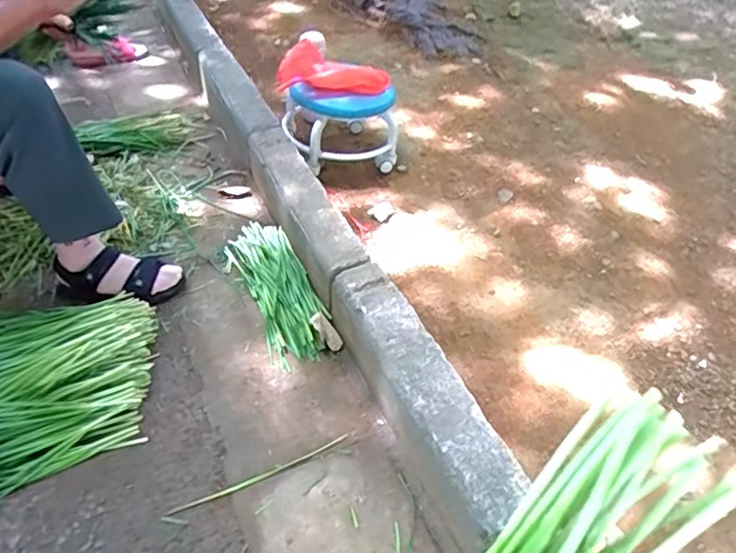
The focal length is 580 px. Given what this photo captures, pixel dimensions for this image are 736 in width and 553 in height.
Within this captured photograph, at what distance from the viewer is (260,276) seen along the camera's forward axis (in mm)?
1139

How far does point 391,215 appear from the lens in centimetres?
130.2

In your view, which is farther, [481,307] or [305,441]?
[481,307]

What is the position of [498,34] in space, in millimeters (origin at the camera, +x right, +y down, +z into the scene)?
(460, -854, 2054)

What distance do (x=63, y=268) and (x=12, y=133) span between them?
0.921 ft

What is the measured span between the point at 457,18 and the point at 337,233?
1327 millimetres

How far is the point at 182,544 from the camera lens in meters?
0.783

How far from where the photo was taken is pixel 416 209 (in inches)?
52.35

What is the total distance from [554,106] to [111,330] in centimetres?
140.9

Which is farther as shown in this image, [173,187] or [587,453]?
[173,187]

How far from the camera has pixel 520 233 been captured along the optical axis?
4.230 ft

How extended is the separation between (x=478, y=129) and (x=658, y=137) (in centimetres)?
53.2

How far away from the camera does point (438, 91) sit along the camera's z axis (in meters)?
1.755

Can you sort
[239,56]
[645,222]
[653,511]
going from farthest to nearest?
1. [239,56]
2. [645,222]
3. [653,511]

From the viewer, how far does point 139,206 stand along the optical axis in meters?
1.288

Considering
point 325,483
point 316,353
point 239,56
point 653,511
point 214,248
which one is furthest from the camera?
point 239,56

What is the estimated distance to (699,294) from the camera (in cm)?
119.1

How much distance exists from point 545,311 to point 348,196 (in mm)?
513

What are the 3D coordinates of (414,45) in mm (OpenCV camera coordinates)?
(154, -755, 1906)

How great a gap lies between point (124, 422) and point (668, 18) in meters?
2.394

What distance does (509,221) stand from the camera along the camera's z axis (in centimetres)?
132.4

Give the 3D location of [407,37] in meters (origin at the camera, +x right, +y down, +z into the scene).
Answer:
(0.129, -0.786, 1.913)
